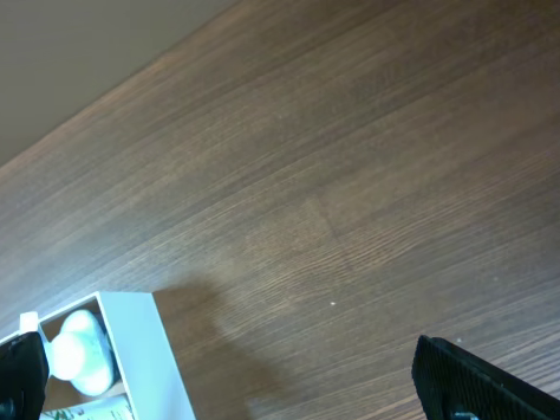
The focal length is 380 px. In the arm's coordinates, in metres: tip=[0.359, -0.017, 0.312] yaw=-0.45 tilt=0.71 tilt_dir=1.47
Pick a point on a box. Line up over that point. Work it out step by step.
Box: at (150, 383)
Going straight down, the gripper lands at: (327, 315)
Error right in the image ≈ -0.166 m
Error up in the image ≈ -0.066 m
Image right, in the arm's axes = (cos(yaw), sin(yaw)) = (cos(-0.45), sin(-0.45)) = (0.900, -0.435)
Image up, in the arm's axes = (-sin(yaw), cos(yaw)) = (0.435, 0.900)
Move = error right × image right + error up × image up = -0.166 × (0.900, -0.435) + (-0.066) × (0.435, 0.900) = (-0.178, 0.013) m
Target = tip + move = (0.359, -0.017) + (-0.178, 0.013) = (0.181, -0.004) m
Length of the move = √((-0.178)² + 0.013²) = 0.178 m
Lined up before the move (within 0.02 m)? 0.178 ≥ 0.02, so no
